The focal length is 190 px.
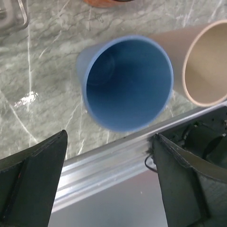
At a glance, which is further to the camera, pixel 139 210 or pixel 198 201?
pixel 139 210

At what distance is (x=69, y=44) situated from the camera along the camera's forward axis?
252 mm

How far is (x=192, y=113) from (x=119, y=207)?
0.255 m

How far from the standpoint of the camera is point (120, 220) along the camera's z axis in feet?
1.378

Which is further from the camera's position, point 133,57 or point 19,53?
point 19,53

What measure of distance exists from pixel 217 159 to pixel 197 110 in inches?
4.83

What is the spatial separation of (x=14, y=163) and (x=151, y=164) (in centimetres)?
33.9

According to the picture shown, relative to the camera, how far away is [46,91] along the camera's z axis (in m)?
0.265

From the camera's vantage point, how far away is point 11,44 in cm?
23.0

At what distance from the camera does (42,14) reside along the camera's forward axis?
22.9 centimetres

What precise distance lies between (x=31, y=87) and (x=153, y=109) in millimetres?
171

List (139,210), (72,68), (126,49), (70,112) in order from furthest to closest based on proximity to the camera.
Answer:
(139,210)
(70,112)
(72,68)
(126,49)

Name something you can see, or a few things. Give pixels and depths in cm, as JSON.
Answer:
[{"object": "beige cup", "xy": [215, 61], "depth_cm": 22.8}, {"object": "blue cup", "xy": [128, 89], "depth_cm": 23.1}]

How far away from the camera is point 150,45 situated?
0.157m

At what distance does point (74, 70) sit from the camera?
267 millimetres

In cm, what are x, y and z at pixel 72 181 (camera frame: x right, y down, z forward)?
(-7.5, 12.5, 33.8)

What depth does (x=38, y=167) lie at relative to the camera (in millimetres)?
99

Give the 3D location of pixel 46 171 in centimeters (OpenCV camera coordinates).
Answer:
(-3.9, 3.4, 10.9)
